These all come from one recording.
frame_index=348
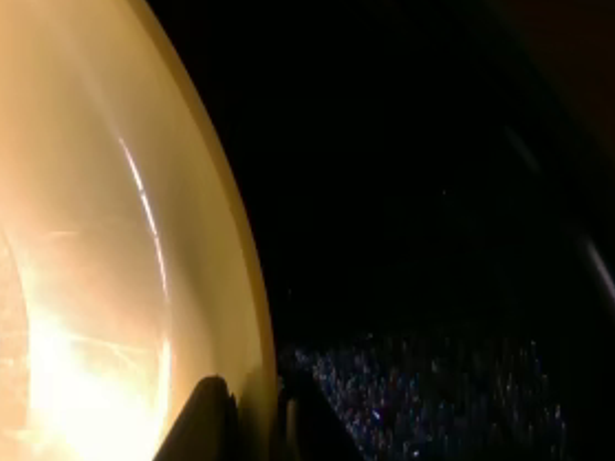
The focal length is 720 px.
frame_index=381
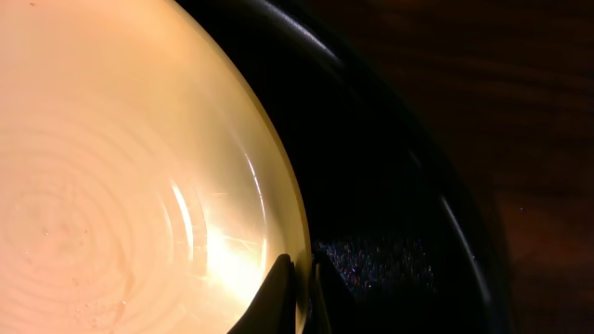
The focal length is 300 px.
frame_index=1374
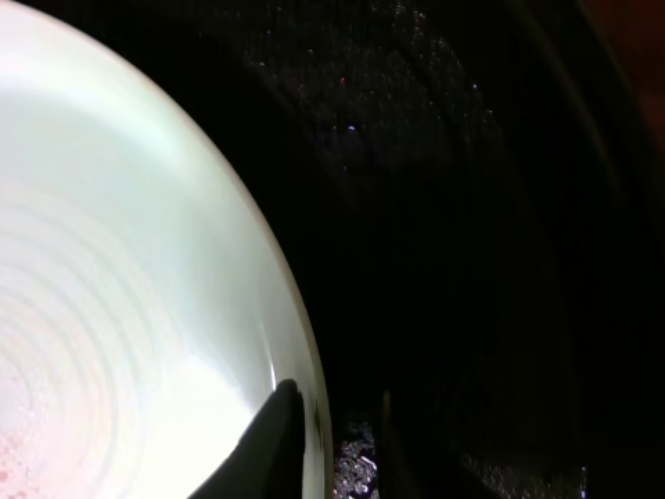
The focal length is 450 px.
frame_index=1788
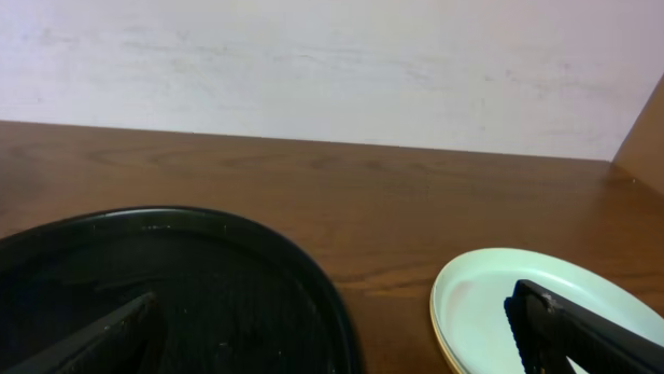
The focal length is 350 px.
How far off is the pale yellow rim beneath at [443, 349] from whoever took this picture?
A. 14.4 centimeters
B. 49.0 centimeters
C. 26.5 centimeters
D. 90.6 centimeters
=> C
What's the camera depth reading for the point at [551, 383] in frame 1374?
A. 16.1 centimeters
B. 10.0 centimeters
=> B
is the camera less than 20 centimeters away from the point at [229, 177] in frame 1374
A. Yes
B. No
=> A
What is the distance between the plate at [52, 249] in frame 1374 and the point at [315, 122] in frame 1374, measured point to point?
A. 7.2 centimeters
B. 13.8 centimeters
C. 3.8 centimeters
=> A
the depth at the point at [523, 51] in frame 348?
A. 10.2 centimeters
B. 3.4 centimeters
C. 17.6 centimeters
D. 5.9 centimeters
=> A
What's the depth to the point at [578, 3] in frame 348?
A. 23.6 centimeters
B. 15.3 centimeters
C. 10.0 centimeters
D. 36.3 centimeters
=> C
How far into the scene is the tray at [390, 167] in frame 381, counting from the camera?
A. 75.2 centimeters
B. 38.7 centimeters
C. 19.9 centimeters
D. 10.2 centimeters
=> D
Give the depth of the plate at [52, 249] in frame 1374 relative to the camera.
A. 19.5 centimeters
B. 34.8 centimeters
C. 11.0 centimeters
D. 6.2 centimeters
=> C
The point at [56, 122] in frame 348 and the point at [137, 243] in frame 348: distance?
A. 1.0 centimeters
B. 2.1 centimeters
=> B
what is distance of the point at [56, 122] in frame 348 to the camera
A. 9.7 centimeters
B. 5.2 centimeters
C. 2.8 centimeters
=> A
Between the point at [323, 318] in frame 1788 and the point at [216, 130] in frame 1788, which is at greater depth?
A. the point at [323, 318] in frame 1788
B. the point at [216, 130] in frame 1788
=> B
